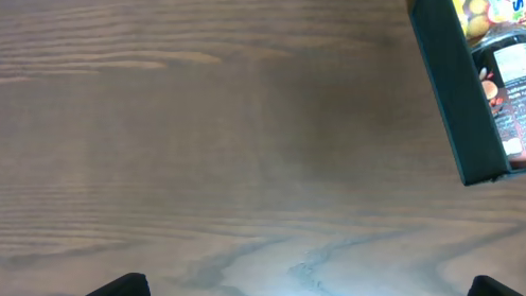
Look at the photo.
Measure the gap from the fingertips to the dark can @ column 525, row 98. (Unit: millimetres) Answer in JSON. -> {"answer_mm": 239}
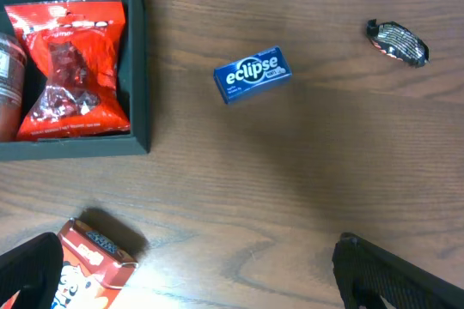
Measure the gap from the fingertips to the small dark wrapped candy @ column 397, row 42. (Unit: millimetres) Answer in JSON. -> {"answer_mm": 356}
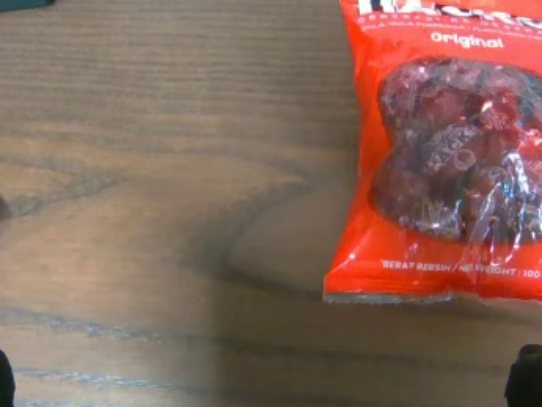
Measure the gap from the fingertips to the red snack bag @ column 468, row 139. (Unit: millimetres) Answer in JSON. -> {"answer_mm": 133}
